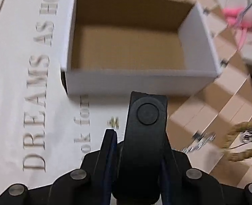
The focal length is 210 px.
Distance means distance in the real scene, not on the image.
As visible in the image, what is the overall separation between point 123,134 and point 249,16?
31.12 inches

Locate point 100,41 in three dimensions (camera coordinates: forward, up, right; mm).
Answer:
(287, 88, -38)

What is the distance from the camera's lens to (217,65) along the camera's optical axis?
0.231 metres

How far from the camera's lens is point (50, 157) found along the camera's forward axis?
0.741 ft

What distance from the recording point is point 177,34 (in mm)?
319

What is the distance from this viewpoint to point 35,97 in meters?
0.244

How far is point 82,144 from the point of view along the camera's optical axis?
23.9 centimetres

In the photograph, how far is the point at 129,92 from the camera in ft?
0.854

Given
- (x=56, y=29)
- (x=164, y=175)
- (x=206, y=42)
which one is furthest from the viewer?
(x=56, y=29)

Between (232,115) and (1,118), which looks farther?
(232,115)

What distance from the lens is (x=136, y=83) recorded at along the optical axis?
0.759 feet

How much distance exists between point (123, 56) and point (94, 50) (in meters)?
0.041

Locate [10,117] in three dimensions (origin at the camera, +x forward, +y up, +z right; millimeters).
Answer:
(228, -22, -143)

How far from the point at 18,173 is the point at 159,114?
0.656 feet

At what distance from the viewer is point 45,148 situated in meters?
0.228

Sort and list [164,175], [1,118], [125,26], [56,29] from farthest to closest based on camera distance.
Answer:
[125,26] > [56,29] > [1,118] > [164,175]

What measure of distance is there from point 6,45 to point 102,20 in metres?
0.148

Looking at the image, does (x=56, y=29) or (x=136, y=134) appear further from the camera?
(x=56, y=29)

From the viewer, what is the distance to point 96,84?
0.226 metres

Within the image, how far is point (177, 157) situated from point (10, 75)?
0.788 ft

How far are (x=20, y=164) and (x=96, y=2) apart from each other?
228mm

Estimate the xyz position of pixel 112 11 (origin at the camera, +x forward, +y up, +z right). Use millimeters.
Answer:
(272, 128, -20)

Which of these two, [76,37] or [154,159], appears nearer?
[154,159]
